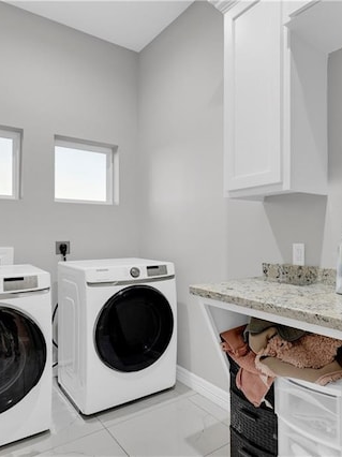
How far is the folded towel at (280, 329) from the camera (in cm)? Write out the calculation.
Opposite edges: (246, 325), (307, 332)
Actual span ≈ 26.0 cm
Span in the image = sqrt((307 - 246)^2 + (332 - 325)^2) = 61 px
Focal length ≈ 340 px
Depth = focal length * actual span / span in the image = 340 * 26.0 / 61 = 144.9 cm
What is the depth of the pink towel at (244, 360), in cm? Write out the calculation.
Opposite edges: (225, 331), (264, 401)
Actual span ≈ 35.6 cm
Span in the image = sqrt((264 - 225)^2 + (401 - 331)^2) = 80 px
Depth = focal length * actual span / span in the image = 340 * 35.6 / 80 = 151.3 cm
